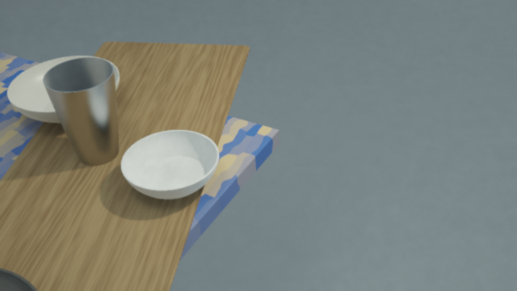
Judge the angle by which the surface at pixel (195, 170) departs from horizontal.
0 degrees.

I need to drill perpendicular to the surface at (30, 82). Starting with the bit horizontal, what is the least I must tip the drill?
34 degrees.

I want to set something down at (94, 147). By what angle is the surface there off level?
81 degrees.

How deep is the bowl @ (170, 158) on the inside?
3 cm.

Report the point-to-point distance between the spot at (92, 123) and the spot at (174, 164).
11 cm.

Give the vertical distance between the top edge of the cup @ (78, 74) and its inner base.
12 cm.

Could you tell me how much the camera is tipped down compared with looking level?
37 degrees.

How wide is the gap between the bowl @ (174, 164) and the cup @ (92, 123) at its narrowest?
3 cm.

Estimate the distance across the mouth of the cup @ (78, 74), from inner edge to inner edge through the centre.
8 cm.

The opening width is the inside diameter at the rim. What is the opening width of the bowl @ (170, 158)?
12 cm.

